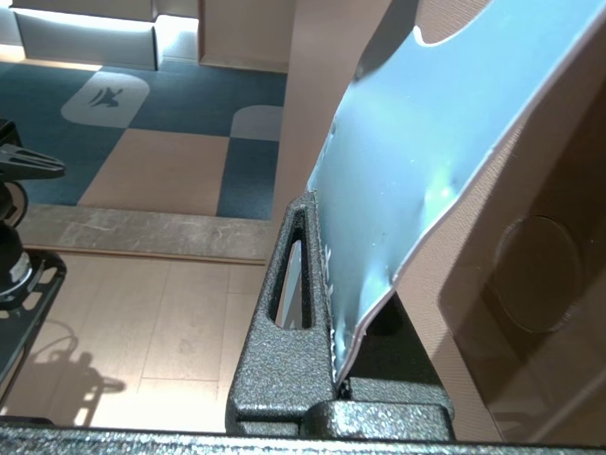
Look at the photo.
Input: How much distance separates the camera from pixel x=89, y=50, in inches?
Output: approximately 107.0in
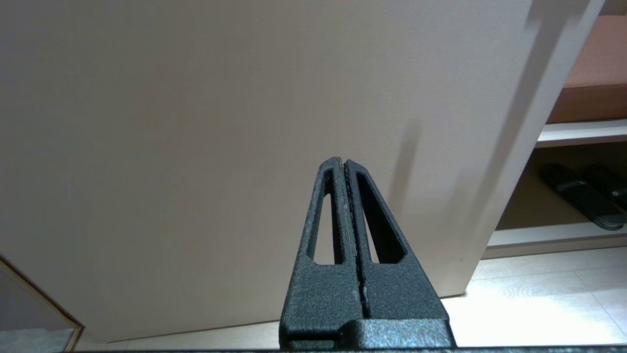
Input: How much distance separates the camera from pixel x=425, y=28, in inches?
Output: approximately 15.5in
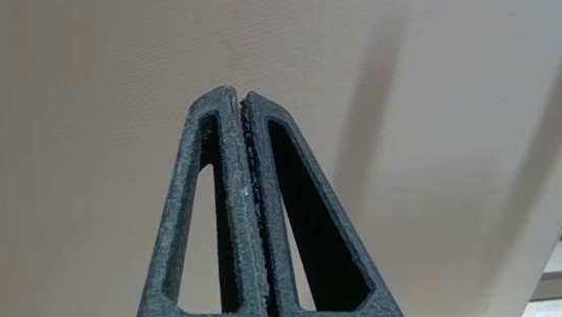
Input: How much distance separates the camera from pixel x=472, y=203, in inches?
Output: approximately 26.0in
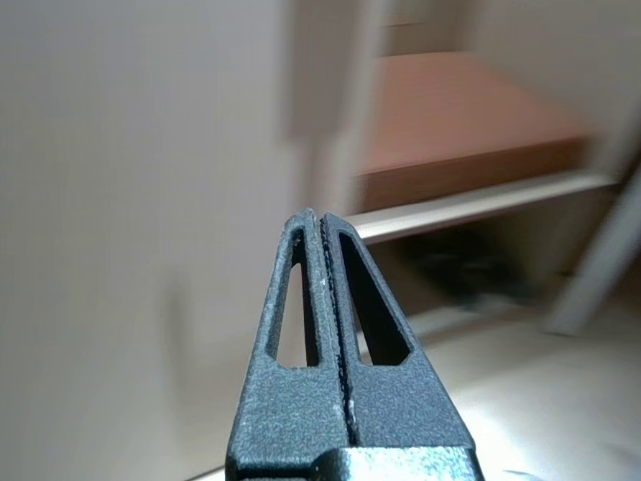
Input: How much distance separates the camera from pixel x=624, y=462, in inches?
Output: approximately 40.3in
